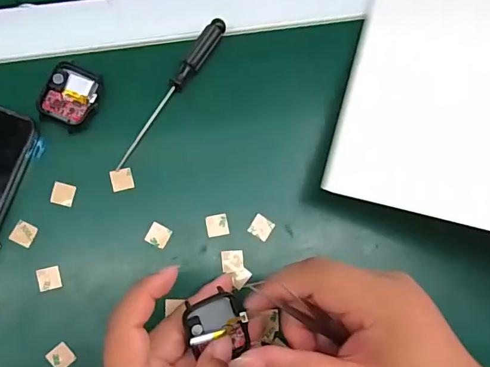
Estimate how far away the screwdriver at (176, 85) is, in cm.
30.2
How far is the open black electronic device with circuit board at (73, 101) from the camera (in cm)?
30.0
